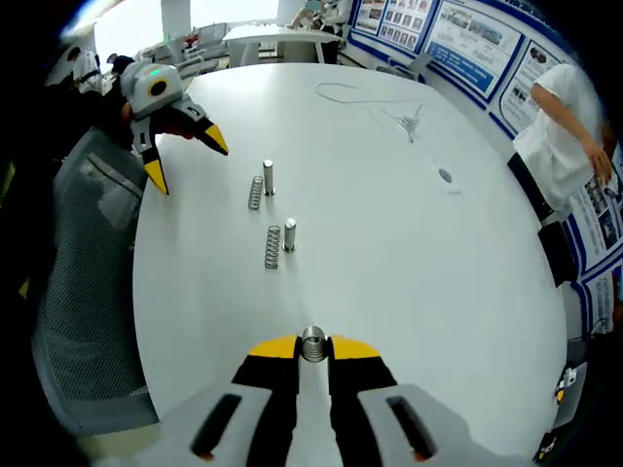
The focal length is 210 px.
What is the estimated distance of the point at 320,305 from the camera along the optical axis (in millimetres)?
228

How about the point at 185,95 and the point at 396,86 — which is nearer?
the point at 185,95

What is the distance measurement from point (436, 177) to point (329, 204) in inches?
10.26

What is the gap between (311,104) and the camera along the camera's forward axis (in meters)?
0.42

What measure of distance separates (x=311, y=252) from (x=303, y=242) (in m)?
0.02

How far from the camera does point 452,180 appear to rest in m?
0.38

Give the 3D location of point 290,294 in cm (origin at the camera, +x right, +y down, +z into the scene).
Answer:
(-2.8, 6.3, 22.9)

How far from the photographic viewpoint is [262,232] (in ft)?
0.85

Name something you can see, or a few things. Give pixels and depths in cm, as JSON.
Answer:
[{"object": "held spring", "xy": [311, 342], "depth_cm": 11.0}]

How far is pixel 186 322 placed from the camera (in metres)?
0.19

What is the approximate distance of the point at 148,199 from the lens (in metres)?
0.26

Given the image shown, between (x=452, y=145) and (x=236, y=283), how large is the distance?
2.095 feet

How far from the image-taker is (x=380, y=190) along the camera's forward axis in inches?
12.58

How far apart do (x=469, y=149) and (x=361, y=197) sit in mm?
524

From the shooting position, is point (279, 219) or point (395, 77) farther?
point (395, 77)

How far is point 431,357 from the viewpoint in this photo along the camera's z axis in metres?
0.21

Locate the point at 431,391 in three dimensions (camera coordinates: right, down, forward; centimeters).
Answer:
(15.9, 20.8, 18.8)

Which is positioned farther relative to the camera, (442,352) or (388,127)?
(388,127)
